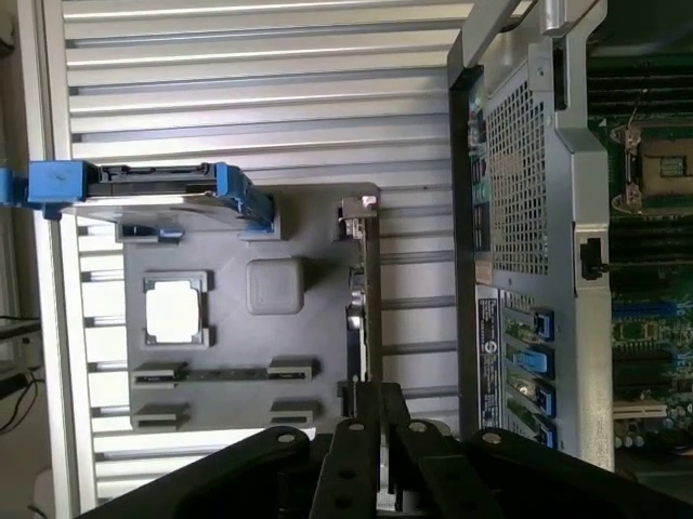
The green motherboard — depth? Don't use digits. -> thirty-four centimetres
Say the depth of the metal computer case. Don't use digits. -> twenty-two centimetres
